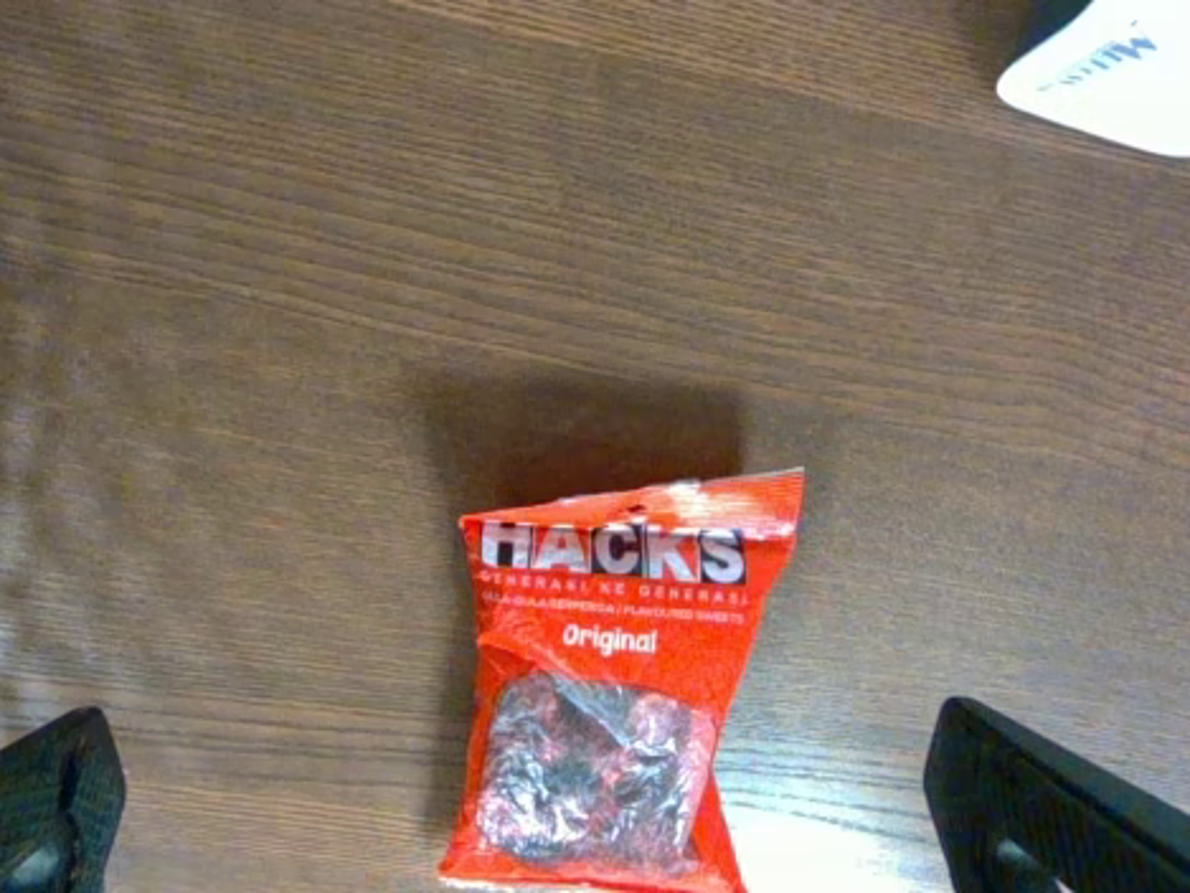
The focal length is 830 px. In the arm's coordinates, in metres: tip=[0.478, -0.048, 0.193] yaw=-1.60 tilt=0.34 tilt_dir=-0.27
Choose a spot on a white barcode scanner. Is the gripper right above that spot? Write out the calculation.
White barcode scanner: pixel (1183, 77)
Spot straight below the gripper: (480, 482)
Gap right in the image ≈ 0.211 m
Gap up in the image ≈ 0.132 m
Image right, in the arm's axes = (cos(yaw), sin(yaw)) = (cos(-1.60), sin(-1.60)) = (-0.029, -1.000)
Image up, in the arm's axes = (-sin(yaw), cos(yaw)) = (1.000, -0.029)
Move = gap right * image right + gap up * image up = 0.211 * (-0.029, -1.000) + 0.132 * (1.000, -0.029) = (0.126, -0.215) m
Target = tip + move = (0.478, -0.048) + (0.126, -0.215) = (0.604, -0.263) m
Distance to move = sqrt(0.126^2 + (-0.215)^2) = 0.249 m
Lined up (within 0.02 m)? 0.249 >= 0.02, so no
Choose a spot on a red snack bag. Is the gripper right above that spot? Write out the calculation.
Red snack bag: pixel (625, 574)
Spot straight below the gripper: (480, 482)
Gap right in the image ≈ 0.047 m
Gap up in the image ≈ -0.027 m
Image right, in the arm's axes = (cos(yaw), sin(yaw)) = (cos(-1.60), sin(-1.60)) = (-0.029, -1.000)
Image up, in the arm's axes = (-sin(yaw), cos(yaw)) = (1.000, -0.029)
Move = gap right * image right + gap up * image up = 0.047 * (-0.029, -1.000) + (-0.027) * (1.000, -0.029) = (-0.028, -0.046) m
Target = tip + move = (0.478, -0.048) + (-0.028, -0.046) = (0.450, -0.094) m
Distance to move = sqrt((-0.028)^2 + (-0.046)^2) = 0.054 m
Lined up (within 0.02 m)? 0.054 >= 0.02, so no
